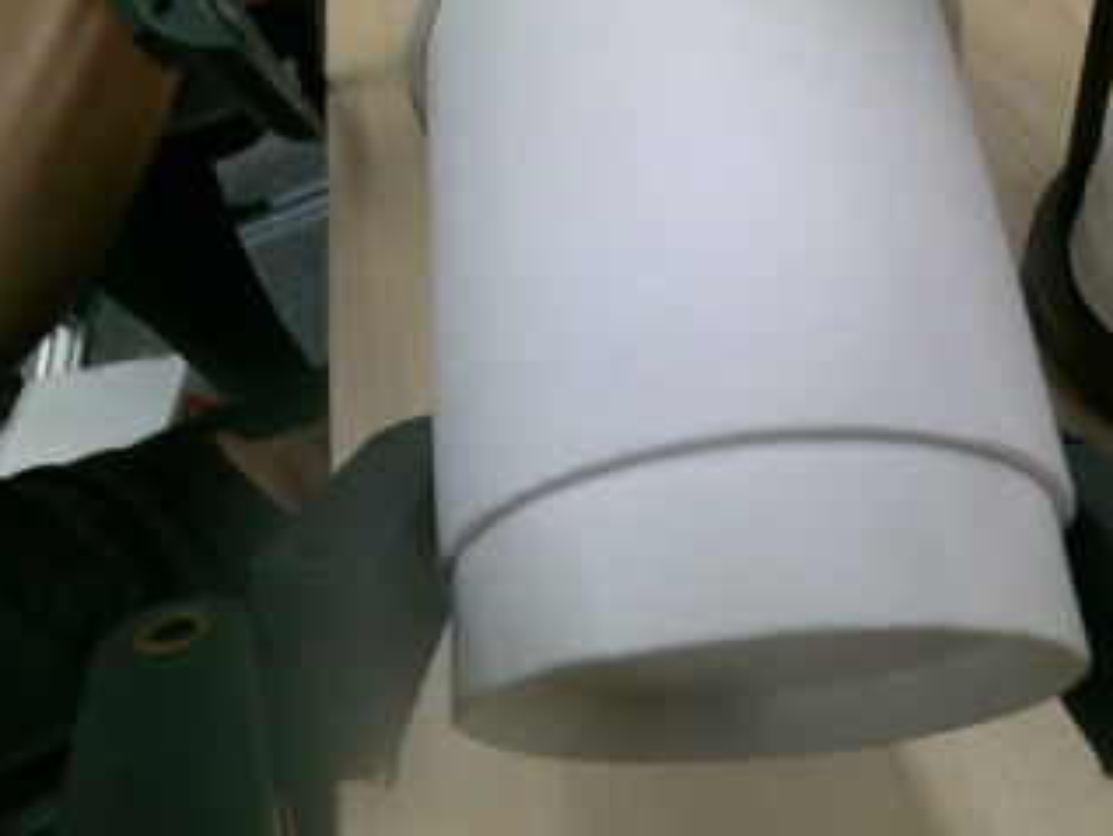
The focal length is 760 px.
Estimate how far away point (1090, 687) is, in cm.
7.2
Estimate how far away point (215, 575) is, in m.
0.272
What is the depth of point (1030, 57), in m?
0.239
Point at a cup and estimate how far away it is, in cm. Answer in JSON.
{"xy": [733, 348], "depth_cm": 5.6}
